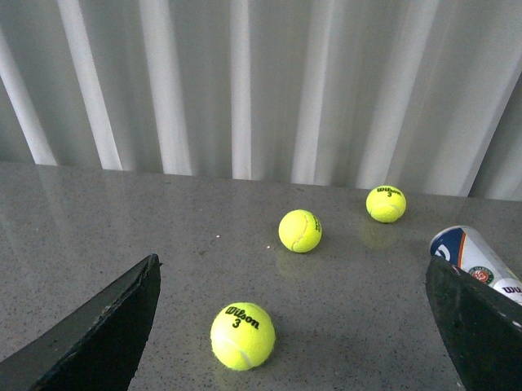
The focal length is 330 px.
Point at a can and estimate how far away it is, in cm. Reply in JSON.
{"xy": [459, 243], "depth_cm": 41.4}
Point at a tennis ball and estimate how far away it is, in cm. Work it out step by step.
Location: (241, 331)
Endpoints: (237, 303), (248, 369)
Span in the image = sqrt((248 - 237)**2 + (369 - 303)**2) = 67 px
Real span ~ 6.6 cm
Depth = focal length * real span / span in the image = 330 * 6.6 / 67 = 32.5 cm
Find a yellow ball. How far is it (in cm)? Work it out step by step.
Location: (387, 199)
Endpoints: (366, 204), (405, 204)
Span in the image = 405 - 366 = 39 px
Real span ~ 6.7 cm
Depth = focal length * real span / span in the image = 330 * 6.7 / 39 = 56.7 cm
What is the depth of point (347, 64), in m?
0.58
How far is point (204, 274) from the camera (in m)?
0.47
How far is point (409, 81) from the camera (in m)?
0.58
